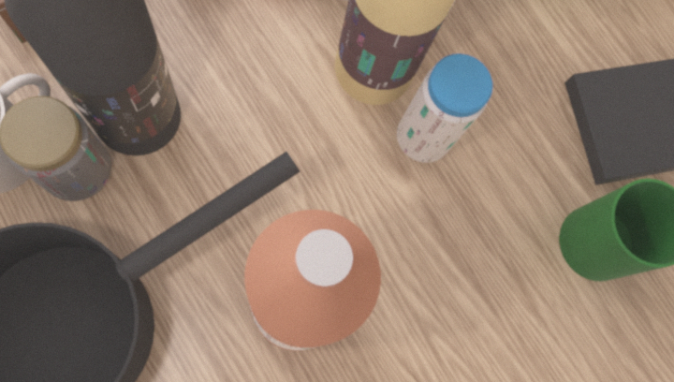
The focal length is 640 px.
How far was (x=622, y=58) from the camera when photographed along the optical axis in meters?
0.750

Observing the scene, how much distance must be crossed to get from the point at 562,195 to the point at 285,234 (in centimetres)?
41.5

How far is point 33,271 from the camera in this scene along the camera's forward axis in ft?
2.020

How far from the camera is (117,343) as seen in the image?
0.607 m

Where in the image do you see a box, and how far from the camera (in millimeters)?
[659,116], 708 millimeters

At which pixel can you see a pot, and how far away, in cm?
(65, 314), 60.9 cm

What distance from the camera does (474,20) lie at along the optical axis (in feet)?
2.431

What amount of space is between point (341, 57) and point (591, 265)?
328 millimetres

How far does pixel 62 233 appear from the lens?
56.4cm

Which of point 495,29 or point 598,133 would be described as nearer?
point 598,133

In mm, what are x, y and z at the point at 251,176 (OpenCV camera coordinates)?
(-72, -12, 546)

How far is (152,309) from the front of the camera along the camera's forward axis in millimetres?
615

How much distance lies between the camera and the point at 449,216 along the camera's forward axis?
0.678 m

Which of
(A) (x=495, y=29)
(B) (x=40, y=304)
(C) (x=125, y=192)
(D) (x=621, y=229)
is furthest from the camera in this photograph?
(A) (x=495, y=29)

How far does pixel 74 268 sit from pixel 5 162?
0.115 metres

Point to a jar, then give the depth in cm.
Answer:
[445, 107], 55.3 cm

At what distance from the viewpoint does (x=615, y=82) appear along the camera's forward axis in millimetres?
712

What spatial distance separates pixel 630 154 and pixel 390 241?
279 millimetres

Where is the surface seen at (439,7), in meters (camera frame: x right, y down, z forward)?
(0.082, -0.147, 0.516)

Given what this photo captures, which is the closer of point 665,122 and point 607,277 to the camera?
point 607,277

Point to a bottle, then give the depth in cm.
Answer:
[311,280], 33.5 cm
